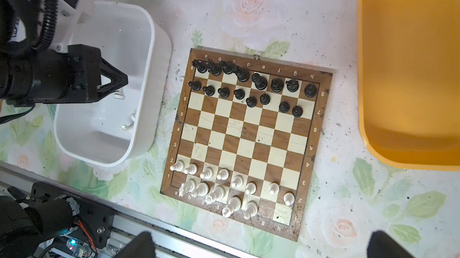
Is the yellow plastic tray near (441, 56) farther from the gripper's fingertips than 0.5 m, taking the shortest straight path?
A. No
B. Yes
A

Is the white chessmen near (288, 198) too far for the gripper's fingertips, given they can travel 0.1 m at most?
A. No
B. Yes
B

Left or right: which way does the yellow plastic tray near (441, 56) travel to reach the black chessmen near (194, 84) in this shot?
A. left
B. right
A

For moving the black chessmen near (194, 84) to the white chessmen near (288, 198), state the direction in the image: up or down.
A. down
B. up
A

